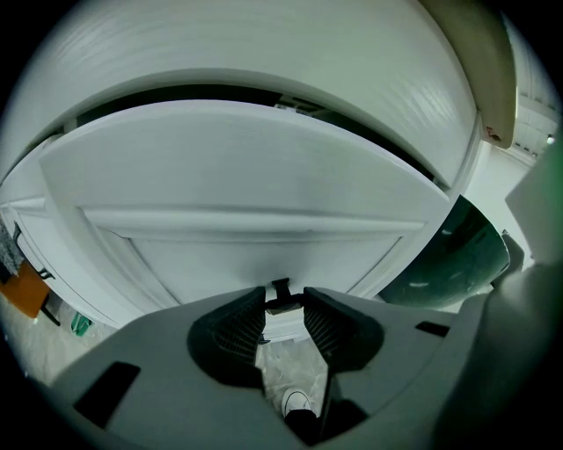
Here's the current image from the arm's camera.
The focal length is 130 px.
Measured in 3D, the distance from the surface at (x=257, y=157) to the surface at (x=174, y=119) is 3.3 centimeters.
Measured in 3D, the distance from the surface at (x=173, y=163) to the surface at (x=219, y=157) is 1.8 centimeters.
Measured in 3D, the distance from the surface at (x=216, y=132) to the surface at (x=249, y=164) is 1.7 centimeters.
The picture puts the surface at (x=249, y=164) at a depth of 4.8 centimeters.
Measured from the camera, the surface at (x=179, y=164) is 4.0 centimeters away.
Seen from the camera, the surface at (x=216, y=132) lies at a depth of 3.8 centimeters.
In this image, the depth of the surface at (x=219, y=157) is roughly 4.3 centimeters.
